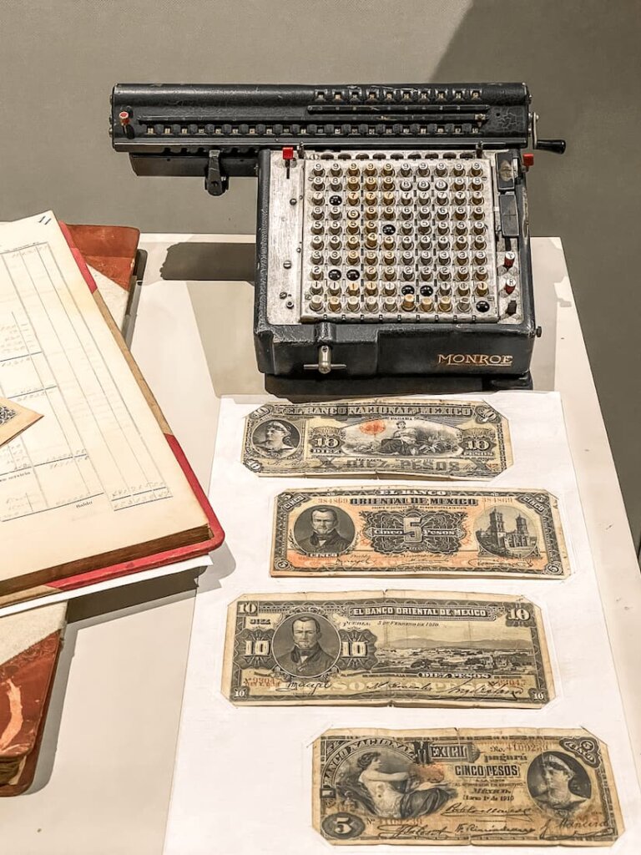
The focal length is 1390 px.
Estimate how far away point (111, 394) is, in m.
0.88
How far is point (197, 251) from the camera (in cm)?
104.1
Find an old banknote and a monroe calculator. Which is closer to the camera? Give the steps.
Old banknote: pixel (387, 650), depth ≈ 80.5 cm
Monroe calculator: pixel (367, 217), depth ≈ 92.0 cm
Compare the depths: 80.5 < 92.0
Closer: old banknote
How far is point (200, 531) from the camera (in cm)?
81.4
